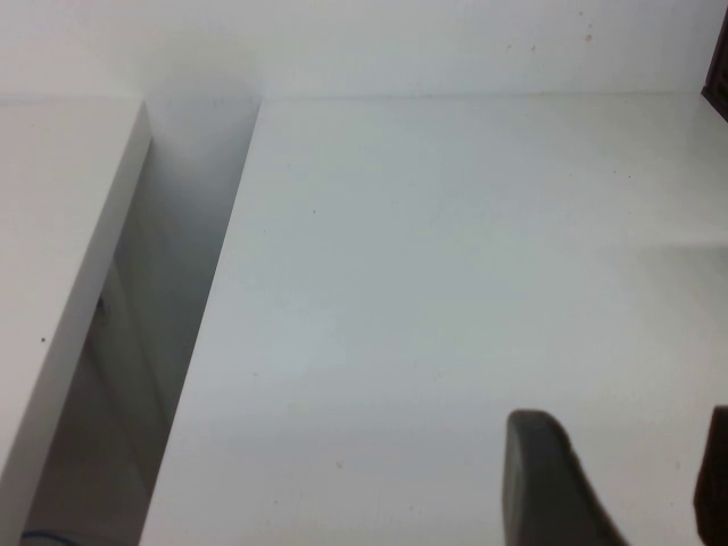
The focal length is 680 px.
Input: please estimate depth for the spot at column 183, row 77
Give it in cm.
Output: roughly 56.2 centimeters
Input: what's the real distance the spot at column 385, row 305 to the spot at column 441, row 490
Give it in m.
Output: roughly 0.118 meters
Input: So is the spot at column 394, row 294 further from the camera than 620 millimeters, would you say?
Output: no
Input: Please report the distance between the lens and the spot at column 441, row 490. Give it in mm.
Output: roughly 283 millimeters
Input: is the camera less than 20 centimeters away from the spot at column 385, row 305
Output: no
